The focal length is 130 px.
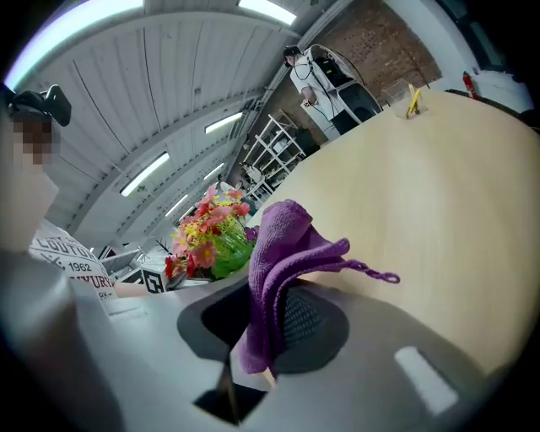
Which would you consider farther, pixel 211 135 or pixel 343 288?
pixel 211 135

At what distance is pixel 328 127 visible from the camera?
2.60 metres

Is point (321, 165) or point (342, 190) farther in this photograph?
point (321, 165)

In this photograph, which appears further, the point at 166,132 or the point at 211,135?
the point at 211,135

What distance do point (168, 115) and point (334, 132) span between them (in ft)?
12.06

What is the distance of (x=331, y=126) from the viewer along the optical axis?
8.367 feet

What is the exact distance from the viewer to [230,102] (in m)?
2.67

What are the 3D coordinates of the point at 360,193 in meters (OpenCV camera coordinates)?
(0.202, -0.043, 0.235)

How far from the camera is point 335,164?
1.456 feet

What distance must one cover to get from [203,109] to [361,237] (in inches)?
145.14

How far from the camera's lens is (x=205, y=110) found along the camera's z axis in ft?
7.70

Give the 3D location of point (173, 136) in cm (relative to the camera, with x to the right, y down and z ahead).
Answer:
(-197.5, -165.5, 210.9)

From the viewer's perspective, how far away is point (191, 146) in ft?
10.90

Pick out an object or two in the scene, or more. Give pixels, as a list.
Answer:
- cloth [283,254]

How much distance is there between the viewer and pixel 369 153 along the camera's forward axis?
30.4 cm

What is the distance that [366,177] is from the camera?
0.25m

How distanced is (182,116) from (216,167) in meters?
3.51

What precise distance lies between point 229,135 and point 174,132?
291.6cm
